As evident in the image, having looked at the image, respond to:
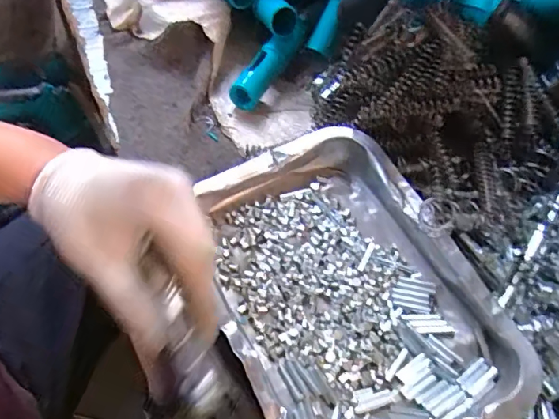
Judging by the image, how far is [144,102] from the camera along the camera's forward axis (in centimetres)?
48.4

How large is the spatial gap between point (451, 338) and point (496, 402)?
52 millimetres

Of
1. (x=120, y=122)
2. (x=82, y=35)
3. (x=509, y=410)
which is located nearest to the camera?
(x=509, y=410)

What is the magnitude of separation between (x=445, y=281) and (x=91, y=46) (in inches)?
16.68

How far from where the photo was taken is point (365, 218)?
0.413m

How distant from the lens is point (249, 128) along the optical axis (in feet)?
1.552

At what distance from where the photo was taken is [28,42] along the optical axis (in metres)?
0.814

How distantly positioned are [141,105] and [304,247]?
0.718 feet

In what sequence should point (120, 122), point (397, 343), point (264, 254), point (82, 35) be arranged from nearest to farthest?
1. point (397, 343)
2. point (264, 254)
3. point (120, 122)
4. point (82, 35)

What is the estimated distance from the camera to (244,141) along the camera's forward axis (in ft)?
1.512

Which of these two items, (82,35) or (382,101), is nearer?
(382,101)

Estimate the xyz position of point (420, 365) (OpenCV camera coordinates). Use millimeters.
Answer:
(101, 112, 346)

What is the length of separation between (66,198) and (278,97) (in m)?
0.274

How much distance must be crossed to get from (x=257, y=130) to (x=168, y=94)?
9.8 centimetres

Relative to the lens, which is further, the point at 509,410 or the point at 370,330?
the point at 370,330

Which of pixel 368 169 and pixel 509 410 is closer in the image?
pixel 509 410

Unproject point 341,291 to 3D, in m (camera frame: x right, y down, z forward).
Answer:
(0.048, 0.064, 0.376)

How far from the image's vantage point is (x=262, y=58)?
1.633ft

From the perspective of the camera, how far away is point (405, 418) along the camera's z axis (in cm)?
32.3

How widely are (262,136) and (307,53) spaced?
10.8 centimetres

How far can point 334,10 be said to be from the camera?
0.498 m

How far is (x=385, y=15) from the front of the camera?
40.4 centimetres

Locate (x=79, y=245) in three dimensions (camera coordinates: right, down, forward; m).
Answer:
(-0.112, 0.021, 0.272)
